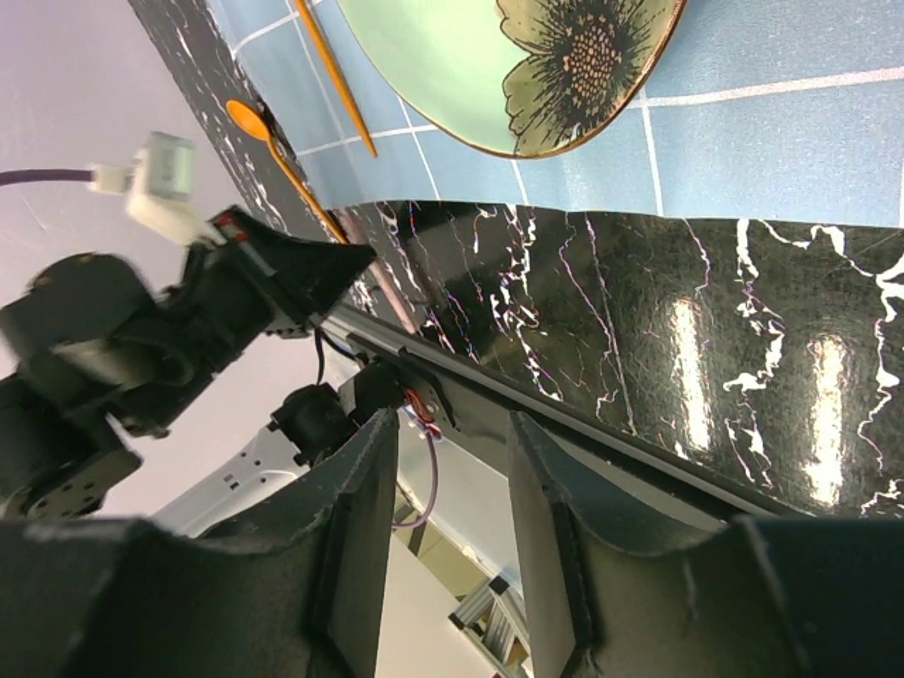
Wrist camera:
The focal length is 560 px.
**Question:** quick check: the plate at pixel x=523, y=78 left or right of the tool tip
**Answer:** right

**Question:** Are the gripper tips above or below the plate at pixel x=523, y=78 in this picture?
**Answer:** below

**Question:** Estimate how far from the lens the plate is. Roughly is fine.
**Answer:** 23 centimetres

